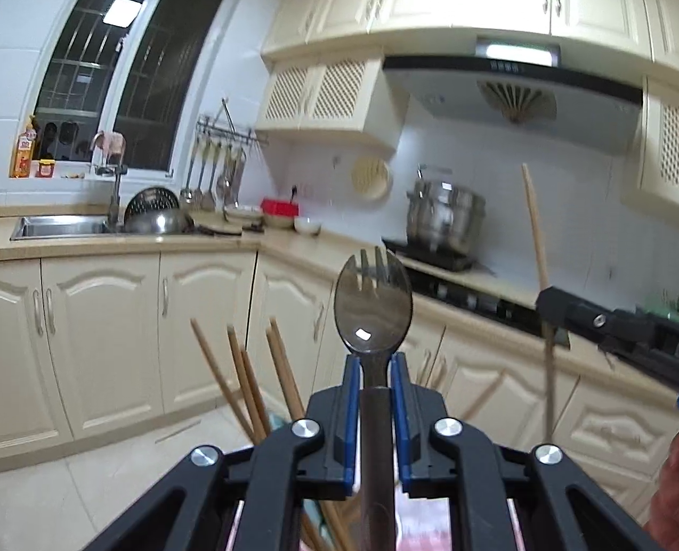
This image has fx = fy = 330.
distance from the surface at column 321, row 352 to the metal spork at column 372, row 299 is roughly 104.8 centimetres
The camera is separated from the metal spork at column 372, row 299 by 13.8 centimetres.
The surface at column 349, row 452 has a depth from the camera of 7.5 centimetres.
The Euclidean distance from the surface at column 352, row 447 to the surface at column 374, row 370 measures 4.5 centimetres.
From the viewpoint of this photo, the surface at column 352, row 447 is 7.7 centimetres away.
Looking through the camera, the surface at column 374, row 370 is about 11.9 centimetres away.
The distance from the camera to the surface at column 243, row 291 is 132.1 centimetres.
